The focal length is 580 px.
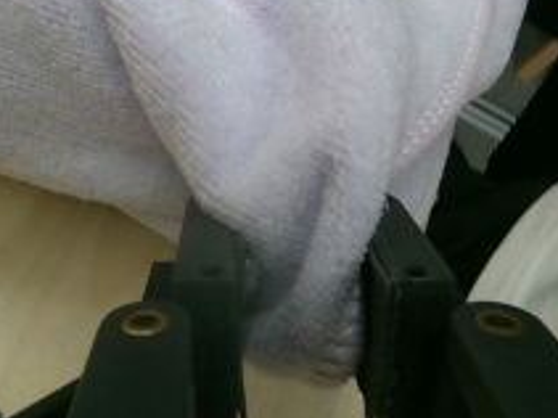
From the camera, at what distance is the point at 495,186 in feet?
1.003

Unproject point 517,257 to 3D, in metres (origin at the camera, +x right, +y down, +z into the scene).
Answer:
(0.105, 0.022, 0.264)

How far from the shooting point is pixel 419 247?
8.8 centimetres

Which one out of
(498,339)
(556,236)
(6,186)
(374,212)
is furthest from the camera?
(556,236)

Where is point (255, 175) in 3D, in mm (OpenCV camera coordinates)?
(-4, -5, 92)

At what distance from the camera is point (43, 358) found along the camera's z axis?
12.0 centimetres

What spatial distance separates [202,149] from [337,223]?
0.079 feet

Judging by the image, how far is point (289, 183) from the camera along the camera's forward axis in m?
0.091

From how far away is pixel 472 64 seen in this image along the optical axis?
0.442 ft

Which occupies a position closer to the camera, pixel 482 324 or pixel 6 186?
pixel 482 324

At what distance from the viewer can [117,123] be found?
3.80 inches

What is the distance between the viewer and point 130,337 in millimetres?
66

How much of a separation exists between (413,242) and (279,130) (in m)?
0.027

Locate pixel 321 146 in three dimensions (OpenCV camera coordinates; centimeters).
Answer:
(0.6, -1.0, 8.9)

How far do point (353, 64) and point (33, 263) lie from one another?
8.6cm

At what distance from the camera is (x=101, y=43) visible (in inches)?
3.46

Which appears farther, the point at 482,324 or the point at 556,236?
the point at 556,236

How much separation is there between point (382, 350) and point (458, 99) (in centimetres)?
6.9

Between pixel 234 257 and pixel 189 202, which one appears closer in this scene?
pixel 234 257

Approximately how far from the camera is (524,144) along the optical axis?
502 millimetres

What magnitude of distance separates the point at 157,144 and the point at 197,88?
17mm

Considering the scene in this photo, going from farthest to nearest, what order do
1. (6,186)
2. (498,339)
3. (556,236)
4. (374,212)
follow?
(556,236), (6,186), (374,212), (498,339)
